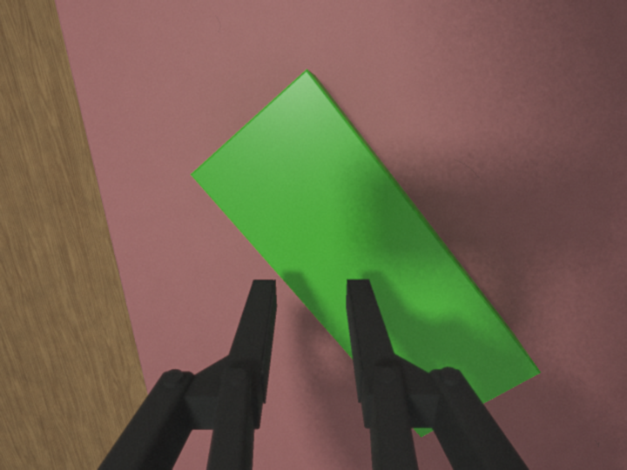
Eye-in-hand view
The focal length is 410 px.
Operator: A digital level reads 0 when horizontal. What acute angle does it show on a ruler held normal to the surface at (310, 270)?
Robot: About 90°.
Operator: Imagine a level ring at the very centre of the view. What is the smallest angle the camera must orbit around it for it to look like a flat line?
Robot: About 72°.
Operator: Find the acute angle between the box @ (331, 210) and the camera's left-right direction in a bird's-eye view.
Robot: About 50°.
